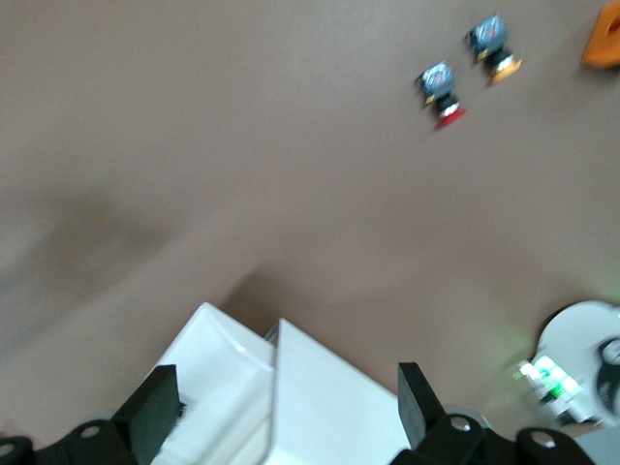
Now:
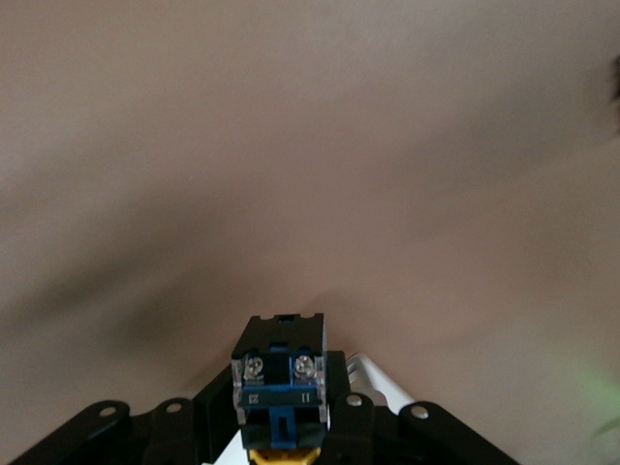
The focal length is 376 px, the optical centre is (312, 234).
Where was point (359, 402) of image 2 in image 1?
on the gripper
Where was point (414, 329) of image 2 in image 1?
[317, 296]
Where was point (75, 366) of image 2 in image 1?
[85, 344]
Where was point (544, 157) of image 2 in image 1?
[382, 157]
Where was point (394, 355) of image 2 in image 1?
[307, 317]
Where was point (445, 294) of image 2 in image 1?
[334, 267]
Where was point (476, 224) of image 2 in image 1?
[343, 211]
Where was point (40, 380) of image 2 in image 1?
[65, 356]
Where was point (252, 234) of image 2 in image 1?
[185, 239]
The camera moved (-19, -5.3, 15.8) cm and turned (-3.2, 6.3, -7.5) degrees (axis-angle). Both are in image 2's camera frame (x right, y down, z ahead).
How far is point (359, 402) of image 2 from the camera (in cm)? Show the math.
Same point in image 1: it moves with the camera, so can't triangulate
Estimated depth ≈ 11.5 cm
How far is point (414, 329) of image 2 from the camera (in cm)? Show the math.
Same point in image 1: (317, 296)
Lens distortion: small
With the camera's turn undone = (317, 296) rotated by (3.2, -6.3, 7.5) degrees = (269, 272)
Shift in x = 269 - 414 = -145 px
Pixels from centre = 269 - 312 = -43 px
Depth = (focal length * move right - pixels from centre * move ahead) / shift = (376 * (-19) - (-43) * 15.8) / (-145) = (-7144 - (-679.4)) / (-145) = -6464.6 / (-145) = 44.6 cm
